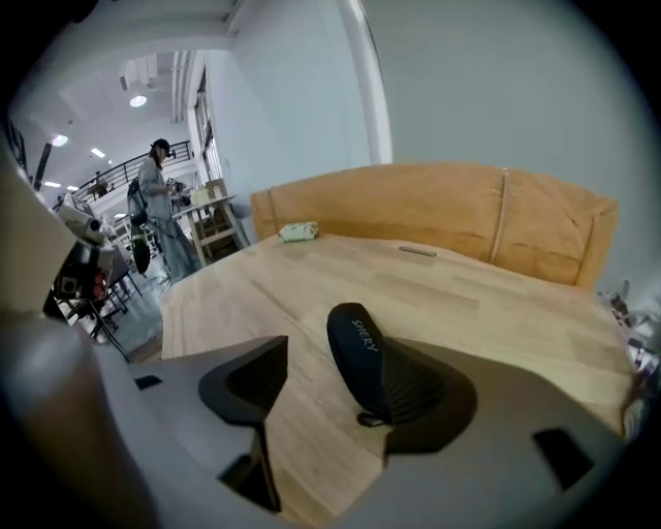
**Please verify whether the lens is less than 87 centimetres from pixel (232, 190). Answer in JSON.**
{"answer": false}

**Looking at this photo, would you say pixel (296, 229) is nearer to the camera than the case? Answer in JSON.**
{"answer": false}

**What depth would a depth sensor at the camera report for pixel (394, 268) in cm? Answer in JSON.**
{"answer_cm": 39}

